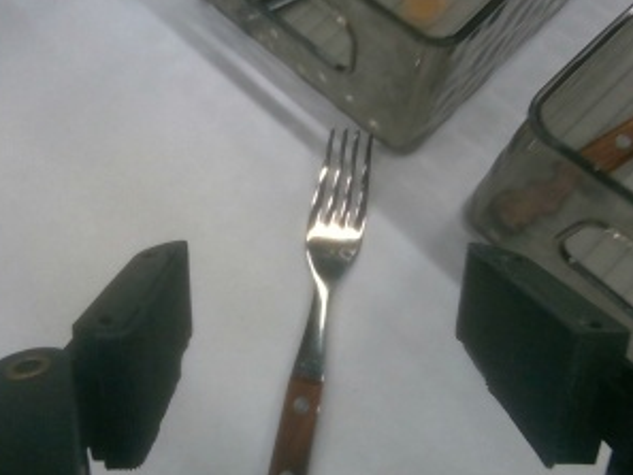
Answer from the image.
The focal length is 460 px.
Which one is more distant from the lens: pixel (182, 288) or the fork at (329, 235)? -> fork at (329, 235)
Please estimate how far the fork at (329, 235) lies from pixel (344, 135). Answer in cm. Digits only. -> 4.9
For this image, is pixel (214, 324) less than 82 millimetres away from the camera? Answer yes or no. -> No
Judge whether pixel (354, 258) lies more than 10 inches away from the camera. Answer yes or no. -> No
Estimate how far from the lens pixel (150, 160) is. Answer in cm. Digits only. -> 21.7
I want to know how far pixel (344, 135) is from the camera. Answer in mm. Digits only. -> 219
